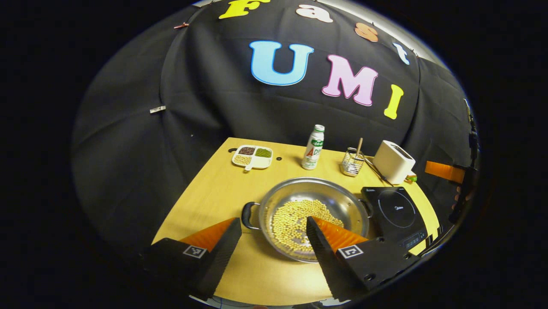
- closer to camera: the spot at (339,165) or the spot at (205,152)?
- The spot at (339,165), I think.
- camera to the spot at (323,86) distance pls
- About 0.620 m from the camera.
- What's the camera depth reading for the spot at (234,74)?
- Roughly 0.557 m.
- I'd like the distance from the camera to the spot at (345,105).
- Somewhere near 0.674 m.
